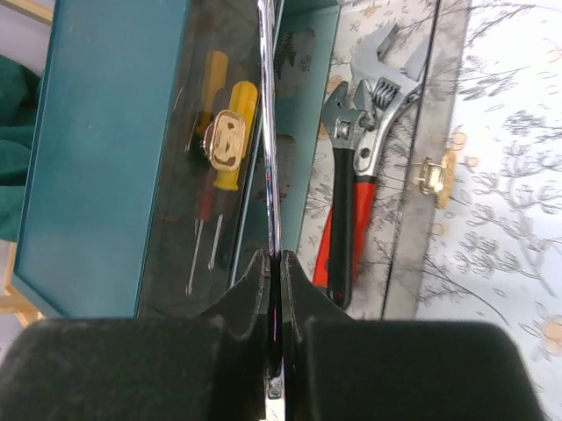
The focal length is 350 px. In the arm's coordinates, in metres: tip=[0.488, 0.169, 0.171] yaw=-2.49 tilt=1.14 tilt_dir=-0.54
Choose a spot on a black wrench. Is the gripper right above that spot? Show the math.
Black wrench: at (340, 188)
Spot straight below the gripper: (404, 260)
Error right in the image ~ -0.039 m
Error up in the image ~ 0.058 m
Image right, in the arm's axes = (cos(yaw), sin(yaw)) = (cos(-2.49), sin(-2.49)) = (-0.795, -0.606)
Image up, in the arm's axes = (-sin(yaw), cos(yaw)) = (0.606, -0.795)
Move = error right * image right + error up * image up = -0.039 * (-0.795, -0.606) + 0.058 * (0.606, -0.795) = (0.066, -0.022) m
Goal = tip + move = (0.488, 0.169) + (0.066, -0.022) = (0.554, 0.147) m
Length of the move = sqrt(0.066**2 + (-0.022)**2) = 0.070 m
Lined up (within 0.02 m)? 0.070 >= 0.02, so no
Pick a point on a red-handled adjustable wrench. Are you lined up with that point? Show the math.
Red-handled adjustable wrench: at (364, 211)
Spot straight below the gripper: (404, 260)
Error right in the image ~ -0.024 m
Error up in the image ~ 0.038 m
Image right, in the arm's axes = (cos(yaw), sin(yaw)) = (cos(-2.49), sin(-2.49)) = (-0.795, -0.606)
Image up, in the arm's axes = (-sin(yaw), cos(yaw)) = (0.606, -0.795)
Move = error right * image right + error up * image up = -0.024 * (-0.795, -0.606) + 0.038 * (0.606, -0.795) = (0.042, -0.016) m
Goal = tip + move = (0.488, 0.169) + (0.042, -0.016) = (0.530, 0.153) m
Length of the move = sqrt(0.042**2 + (-0.016)**2) = 0.045 m
Lined up (within 0.02 m)? 0.045 >= 0.02, so no
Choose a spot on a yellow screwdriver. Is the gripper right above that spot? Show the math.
Yellow screwdriver: at (245, 98)
Spot straight below the gripper: (404, 260)
Error right in the image ~ -0.075 m
Error up in the image ~ 0.116 m
Image right, in the arm's axes = (cos(yaw), sin(yaw)) = (cos(-2.49), sin(-2.49)) = (-0.795, -0.606)
Image up, in the arm's axes = (-sin(yaw), cos(yaw)) = (0.606, -0.795)
Move = error right * image right + error up * image up = -0.075 * (-0.795, -0.606) + 0.116 * (0.606, -0.795) = (0.130, -0.047) m
Goal = tip + move = (0.488, 0.169) + (0.130, -0.047) = (0.618, 0.122) m
Length of the move = sqrt(0.130**2 + (-0.047)**2) = 0.138 m
Lined up (within 0.02 m)? 0.138 >= 0.02, so no
